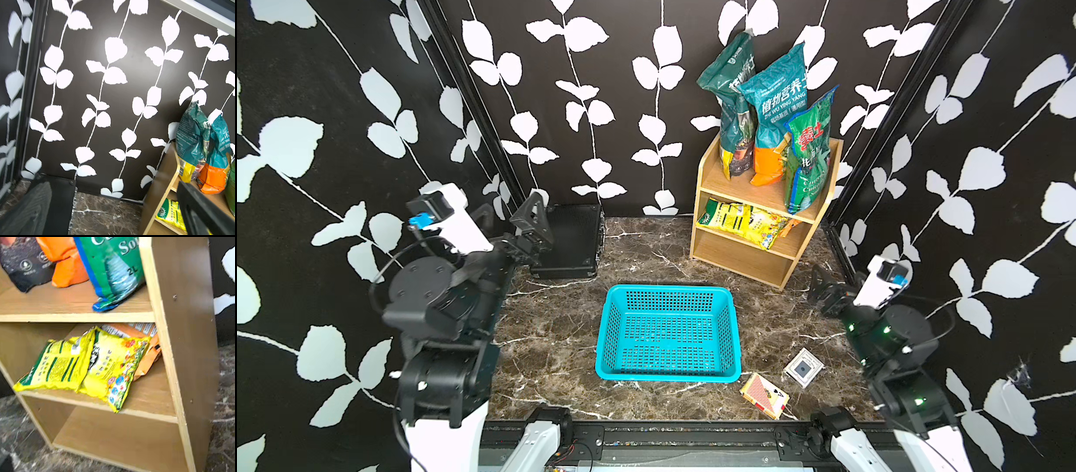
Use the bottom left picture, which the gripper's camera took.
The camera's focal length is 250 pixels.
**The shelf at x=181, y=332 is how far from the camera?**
It's roughly 29.3 cm from the lens.

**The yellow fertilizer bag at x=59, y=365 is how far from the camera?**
It's roughly 43.5 cm from the lens.

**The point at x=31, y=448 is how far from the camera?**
It's roughly 59.5 cm from the lens.

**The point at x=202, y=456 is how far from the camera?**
It's roughly 41.9 cm from the lens.

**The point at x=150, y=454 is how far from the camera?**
It's roughly 48.1 cm from the lens.

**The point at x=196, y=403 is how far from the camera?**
It's roughly 37.4 cm from the lens.

